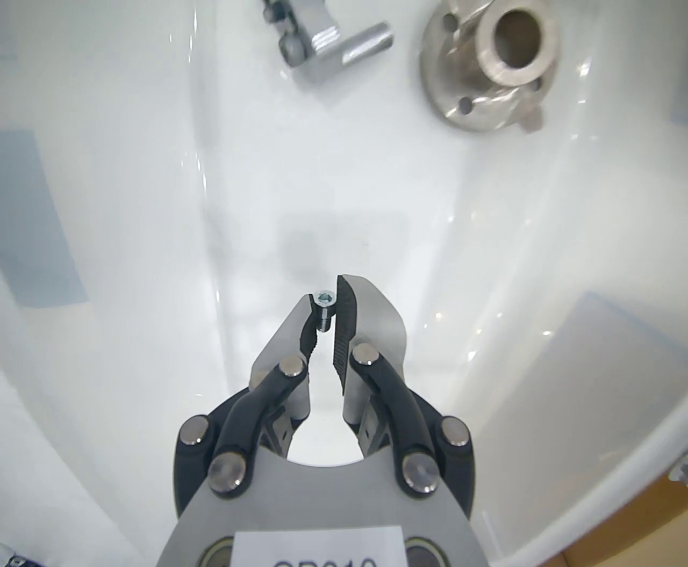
Need to know the nearer one: the round flanged hub located at column 492, row 59 or the white tray located at column 135, row 161.
the round flanged hub
Find the depth of the small silver screw located at column 324, row 310. Roughly is fine.
approximately 5 inches
How far is the round flanged hub located at column 492, row 59 from the white tray located at column 135, row 161? Roughly is fine.
approximately 6 inches
Distance of the spot at pixel column 221, row 309 from the lens? Roughly is fine.
approximately 6 inches
In this picture, how far from the camera is the small metal bracket located at column 322, row 48? Roughly is fine.
approximately 3 inches
